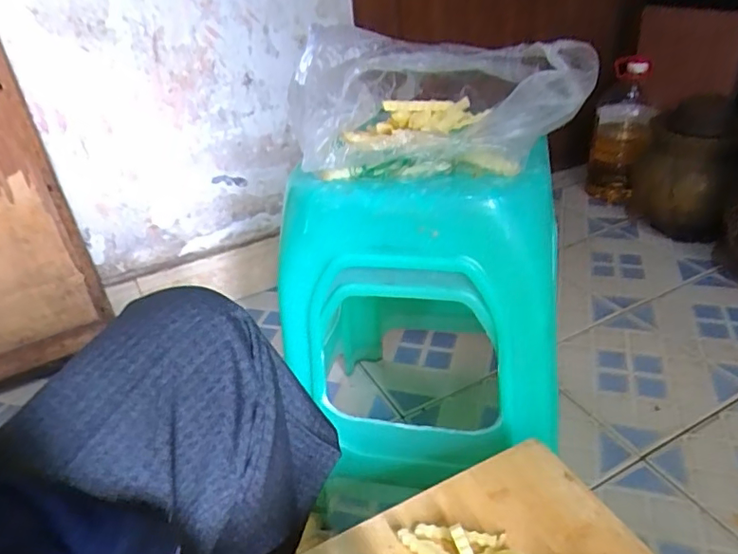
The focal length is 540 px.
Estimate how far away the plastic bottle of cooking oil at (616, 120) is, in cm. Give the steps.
Edge pixels: (644, 56), (599, 200)
True size: about 38.2 cm
Size in the image = sqrt((644 - 599)^2 + (200 - 56)^2) = 151 px
Depth = focal length * true size / size in the image = 540 * 38.2 / 151 = 136.6 cm
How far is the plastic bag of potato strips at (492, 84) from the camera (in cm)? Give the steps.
Edge pixels: (288, 89), (594, 89)
True size: about 29.9 cm
Size in the image = 594 - 288 = 306 px
Depth = focal length * true size / size in the image = 540 * 29.9 / 306 = 52.8 cm
